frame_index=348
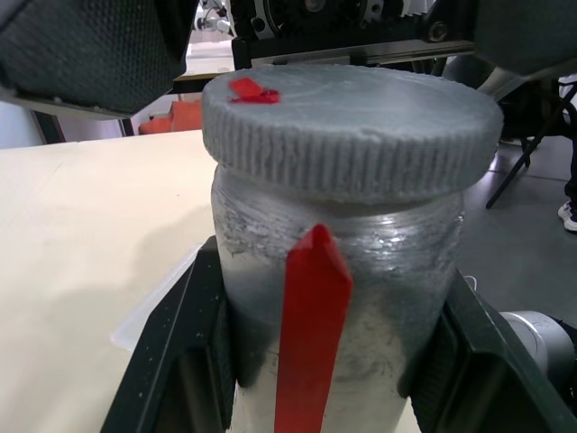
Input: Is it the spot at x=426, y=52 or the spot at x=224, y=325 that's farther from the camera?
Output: the spot at x=426, y=52
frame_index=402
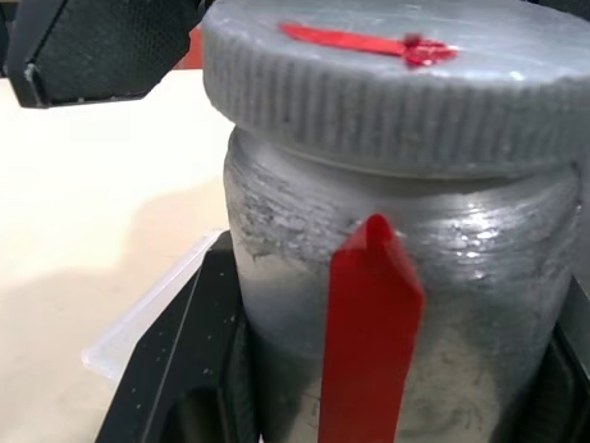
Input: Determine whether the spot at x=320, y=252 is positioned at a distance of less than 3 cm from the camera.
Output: no
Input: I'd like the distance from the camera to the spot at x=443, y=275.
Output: ~5.3 cm
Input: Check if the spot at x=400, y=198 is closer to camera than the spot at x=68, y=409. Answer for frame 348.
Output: yes
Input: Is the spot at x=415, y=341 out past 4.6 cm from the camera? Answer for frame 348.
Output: yes
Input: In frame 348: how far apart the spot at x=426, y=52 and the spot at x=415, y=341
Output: ~7.8 cm
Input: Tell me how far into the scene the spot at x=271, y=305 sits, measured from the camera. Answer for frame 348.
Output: ~5.9 cm
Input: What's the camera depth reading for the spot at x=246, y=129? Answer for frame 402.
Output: ~5.6 cm
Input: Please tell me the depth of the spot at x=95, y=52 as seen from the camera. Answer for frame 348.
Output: ~5.7 cm
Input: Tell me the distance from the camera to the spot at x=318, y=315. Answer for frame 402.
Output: ~5.8 cm
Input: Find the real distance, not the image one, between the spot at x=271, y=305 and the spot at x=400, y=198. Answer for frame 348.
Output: ~2.7 cm
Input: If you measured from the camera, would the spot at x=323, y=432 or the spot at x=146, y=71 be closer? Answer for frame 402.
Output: the spot at x=323, y=432
